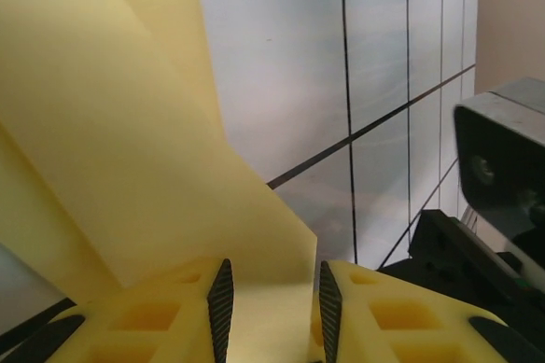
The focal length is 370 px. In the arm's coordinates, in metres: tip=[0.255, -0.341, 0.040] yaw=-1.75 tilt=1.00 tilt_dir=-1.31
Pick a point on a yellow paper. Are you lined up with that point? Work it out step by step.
Yellow paper: at (78, 83)
Going straight down, the gripper lands at: (237, 264)
Gap right in the image: about -0.034 m
Gap up in the image: about 0.048 m
Image right, in the arm's axes = (cos(yaw), sin(yaw)) = (cos(-1.75), sin(-1.75)) = (-0.178, -0.984)
Image up, in the arm's axes = (-sin(yaw), cos(yaw)) = (0.984, -0.178)
Move = gap right * image right + gap up * image up = -0.034 * (-0.178, -0.984) + 0.048 * (0.984, -0.178) = (0.053, 0.025) m
New position = tip + move = (0.255, -0.341) + (0.053, 0.025) = (0.308, -0.316) m
Distance to move = sqrt(0.053^2 + 0.025^2) = 0.059 m
Lined up (within 0.02 m)? 0.059 >= 0.02, so no
